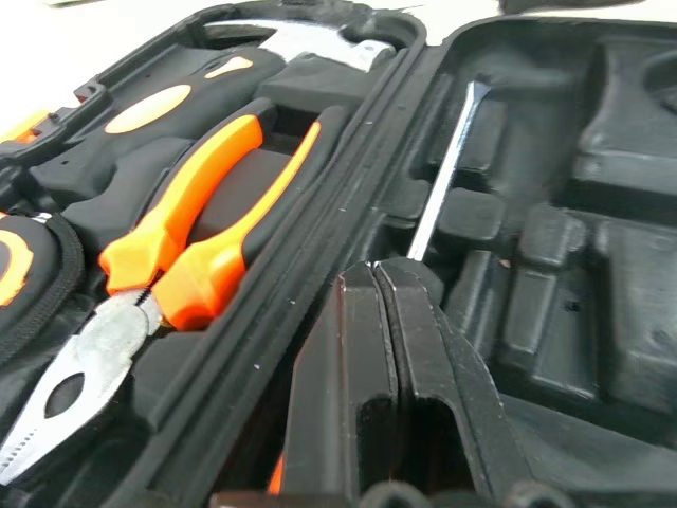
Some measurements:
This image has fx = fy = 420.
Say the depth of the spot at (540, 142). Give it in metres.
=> It's about 0.149m away.
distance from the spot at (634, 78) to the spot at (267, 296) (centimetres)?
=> ~15.3cm
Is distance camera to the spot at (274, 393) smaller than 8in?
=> yes
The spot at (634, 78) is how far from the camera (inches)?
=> The camera is 6.0in from the spot at (634, 78).
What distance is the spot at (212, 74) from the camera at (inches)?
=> The depth is 6.9in.
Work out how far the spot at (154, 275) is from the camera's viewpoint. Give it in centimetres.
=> It's about 11.7cm away.
